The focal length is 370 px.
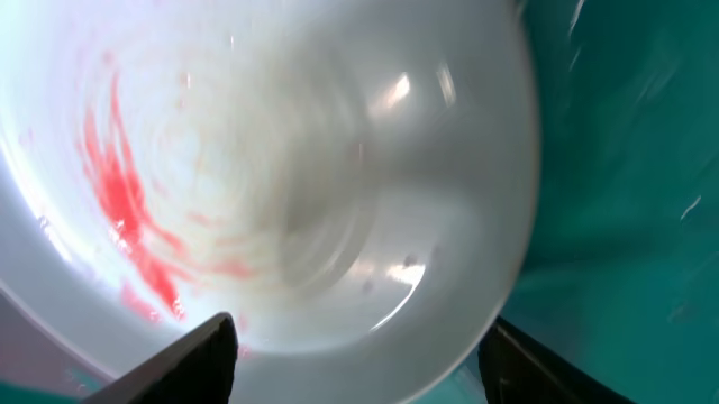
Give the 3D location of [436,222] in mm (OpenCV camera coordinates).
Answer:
(22, 6, 102)

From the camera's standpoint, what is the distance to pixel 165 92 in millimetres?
109

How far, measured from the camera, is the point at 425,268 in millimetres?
109

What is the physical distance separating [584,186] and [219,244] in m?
0.112

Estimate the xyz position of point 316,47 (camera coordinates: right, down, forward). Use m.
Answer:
(-0.010, -0.040, 0.095)

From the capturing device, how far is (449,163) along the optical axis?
95 millimetres

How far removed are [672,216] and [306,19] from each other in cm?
10.4

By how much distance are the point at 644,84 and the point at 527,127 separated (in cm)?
2.5

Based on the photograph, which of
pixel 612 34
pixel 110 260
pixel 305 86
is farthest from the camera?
pixel 110 260

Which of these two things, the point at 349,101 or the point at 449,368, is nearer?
the point at 349,101

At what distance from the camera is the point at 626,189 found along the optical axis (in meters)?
0.090

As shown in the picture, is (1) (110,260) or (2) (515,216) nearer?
(2) (515,216)

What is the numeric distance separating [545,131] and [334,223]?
62 mm

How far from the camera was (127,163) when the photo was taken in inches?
4.82

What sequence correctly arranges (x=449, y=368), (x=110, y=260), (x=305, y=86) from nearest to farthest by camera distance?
(x=305, y=86) → (x=449, y=368) → (x=110, y=260)

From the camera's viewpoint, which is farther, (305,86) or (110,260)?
(110,260)

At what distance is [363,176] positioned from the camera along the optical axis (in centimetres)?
10.3

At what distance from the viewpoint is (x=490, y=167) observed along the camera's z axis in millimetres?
94

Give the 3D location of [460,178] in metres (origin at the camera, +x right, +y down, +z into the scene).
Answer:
(0.027, -0.006, 0.096)

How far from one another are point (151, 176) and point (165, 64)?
0.125 ft

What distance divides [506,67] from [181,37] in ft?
0.286

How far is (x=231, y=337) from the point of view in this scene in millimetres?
93

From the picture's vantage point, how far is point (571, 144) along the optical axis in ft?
0.293
